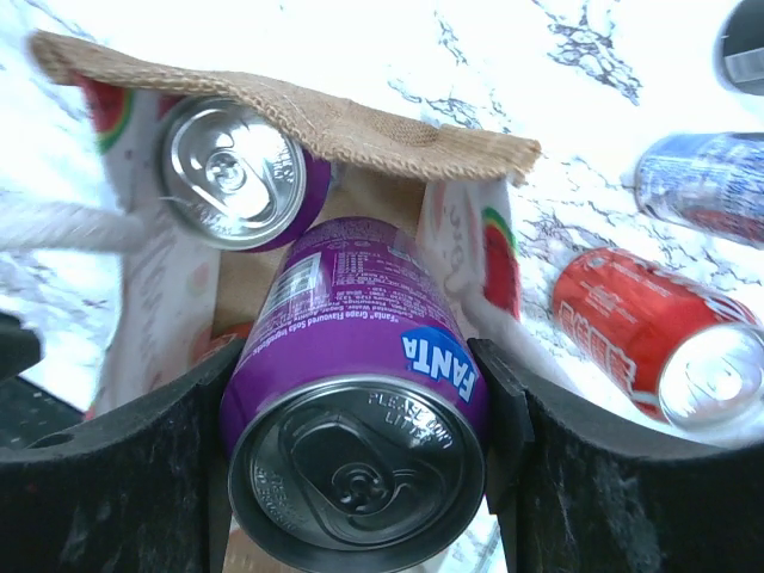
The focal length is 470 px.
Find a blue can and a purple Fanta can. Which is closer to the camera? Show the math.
Blue can: pixel (704, 185), depth ≈ 22.3 cm
Purple Fanta can: pixel (358, 358), depth ≈ 9.1 cm
Depths: 9.1 < 22.3
Closer to the camera: purple Fanta can
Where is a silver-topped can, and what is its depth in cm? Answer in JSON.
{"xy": [233, 173], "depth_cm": 16.1}
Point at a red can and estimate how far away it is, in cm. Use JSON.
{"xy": [645, 340], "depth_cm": 20.5}
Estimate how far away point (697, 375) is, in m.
0.196
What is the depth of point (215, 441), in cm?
10.4
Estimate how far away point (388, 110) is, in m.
0.265
